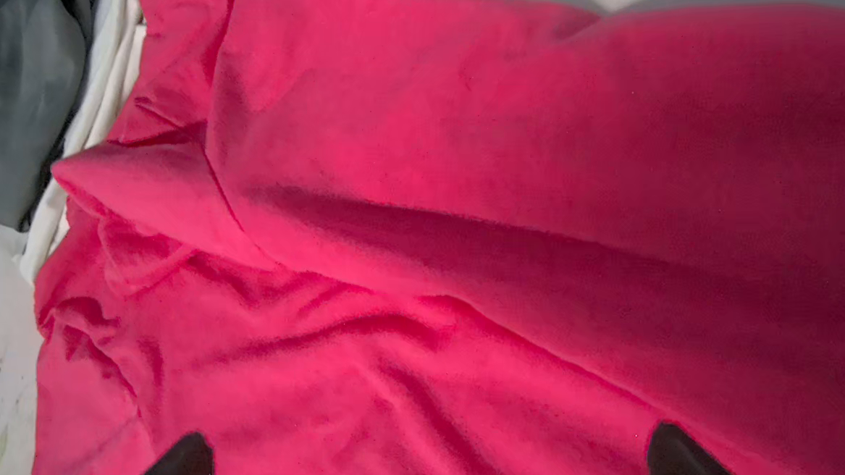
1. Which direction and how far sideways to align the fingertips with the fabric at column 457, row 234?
right by 0.6 inches
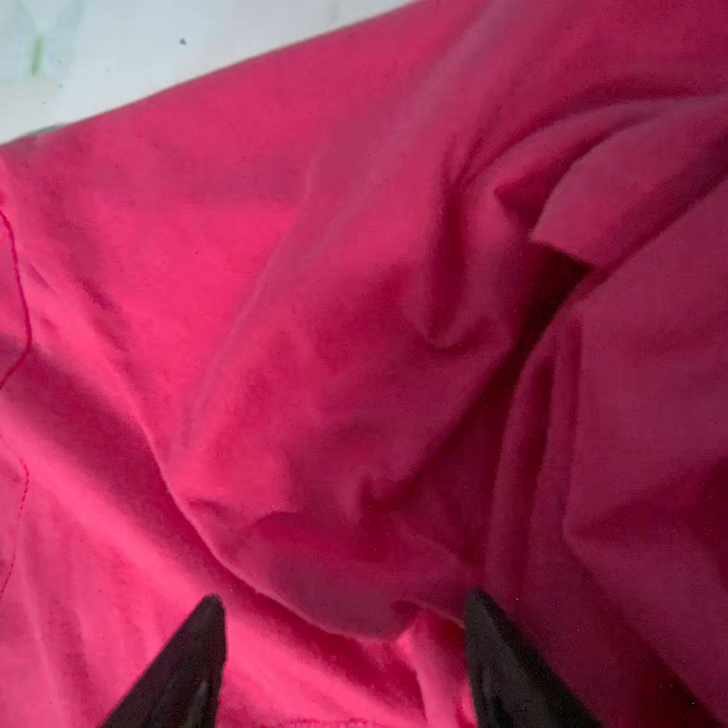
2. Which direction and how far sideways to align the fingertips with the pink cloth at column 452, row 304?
right by 1.3 inches
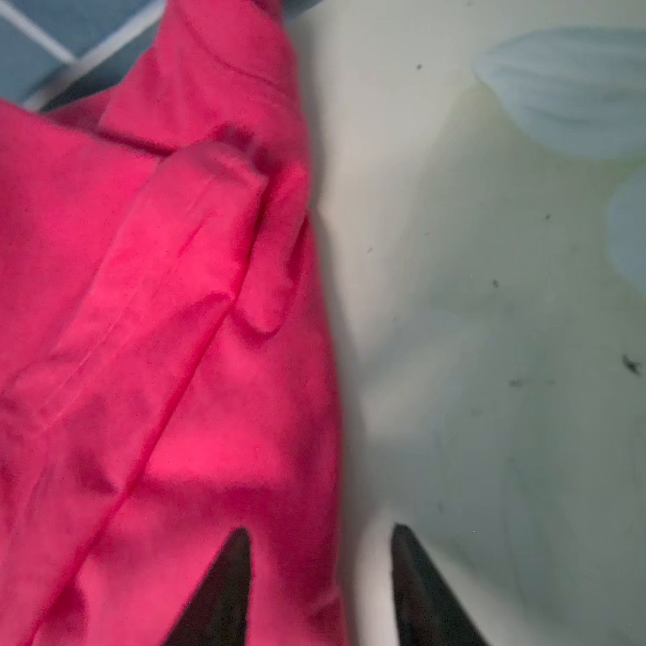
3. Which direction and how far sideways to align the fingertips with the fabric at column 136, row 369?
left by 2.4 inches
